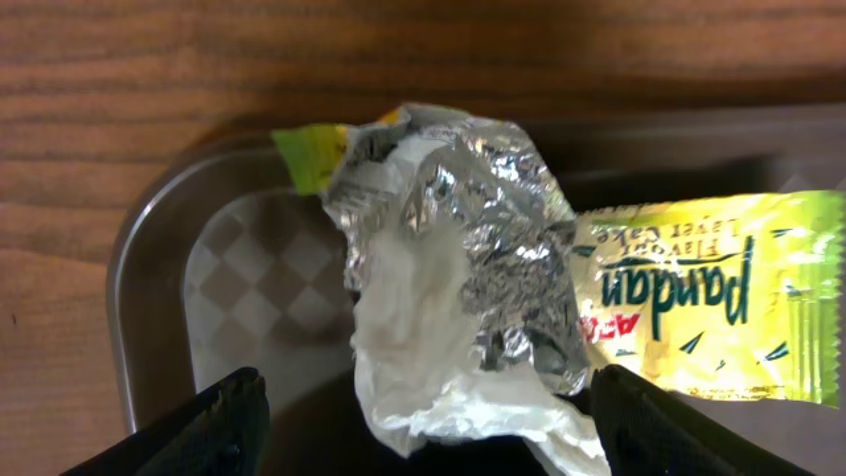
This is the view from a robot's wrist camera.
### If this photo were flipped top-to-bottom, which side of the yellow-green packet near [706, 279] would the foil wrapper near [439, 164] be on: left or right?
Options: left | right
left

### Which is horizontally closer to the image's right edge, the foil wrapper near [439, 164] or the yellow-green packet near [706, 279]?
Options: the foil wrapper | the yellow-green packet
the yellow-green packet

### Working up from the photo's lower edge, would the yellow-green packet near [706, 279] be met sooner than the foil wrapper near [439, 164]?
Options: no | yes
yes

